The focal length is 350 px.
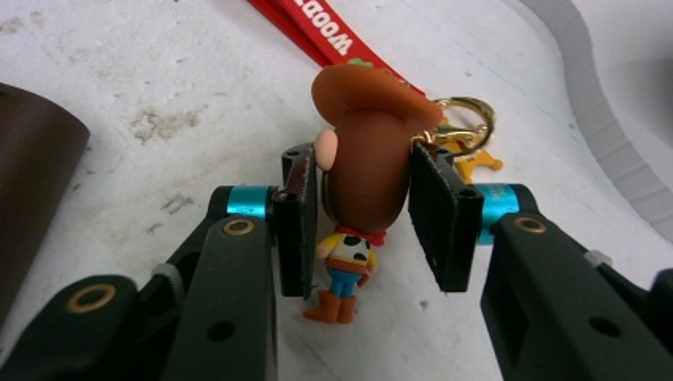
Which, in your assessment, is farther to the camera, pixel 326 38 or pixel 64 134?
pixel 326 38

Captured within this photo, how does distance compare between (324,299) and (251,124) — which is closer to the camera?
(324,299)

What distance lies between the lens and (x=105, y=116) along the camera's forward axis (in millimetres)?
117

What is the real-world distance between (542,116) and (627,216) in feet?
0.167

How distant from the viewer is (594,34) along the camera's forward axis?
155mm

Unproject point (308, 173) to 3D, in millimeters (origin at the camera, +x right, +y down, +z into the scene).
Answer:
(-7, -4, 83)

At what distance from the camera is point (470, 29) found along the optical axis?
164 mm

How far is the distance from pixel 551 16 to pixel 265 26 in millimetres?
141

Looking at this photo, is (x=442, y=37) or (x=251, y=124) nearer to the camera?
(x=251, y=124)

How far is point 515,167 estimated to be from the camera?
0.442ft

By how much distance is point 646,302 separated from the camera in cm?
6.1

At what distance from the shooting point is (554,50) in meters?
0.167

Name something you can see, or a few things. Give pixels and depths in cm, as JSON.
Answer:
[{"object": "cowboy figure keychain", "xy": [361, 170], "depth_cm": 8.7}, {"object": "gold clasp", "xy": [461, 123], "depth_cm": 13.9}]

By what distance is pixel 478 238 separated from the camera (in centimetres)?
7.9

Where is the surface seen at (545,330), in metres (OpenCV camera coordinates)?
(0.032, 0.021, 0.052)

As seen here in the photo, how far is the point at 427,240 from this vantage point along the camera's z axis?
89 millimetres

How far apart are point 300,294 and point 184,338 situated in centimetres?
3.5

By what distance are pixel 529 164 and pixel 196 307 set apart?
132mm
